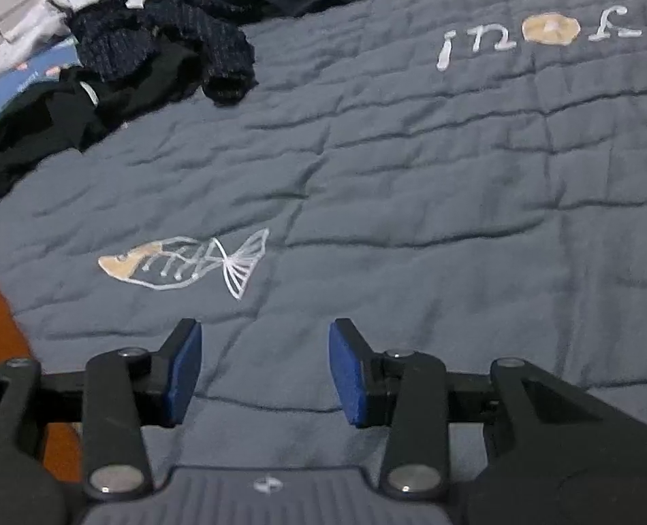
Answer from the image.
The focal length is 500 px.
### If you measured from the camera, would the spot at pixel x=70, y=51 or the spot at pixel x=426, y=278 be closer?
Looks like the spot at pixel x=426, y=278.

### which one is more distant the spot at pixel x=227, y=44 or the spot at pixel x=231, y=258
My answer is the spot at pixel x=227, y=44.

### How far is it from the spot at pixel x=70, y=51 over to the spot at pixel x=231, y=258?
They're about 0.872 m apart.

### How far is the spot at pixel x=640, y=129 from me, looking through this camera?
That's 0.270 m.

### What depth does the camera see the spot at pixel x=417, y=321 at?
It's about 0.237 m away.

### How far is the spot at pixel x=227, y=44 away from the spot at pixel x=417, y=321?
It's about 0.425 m.

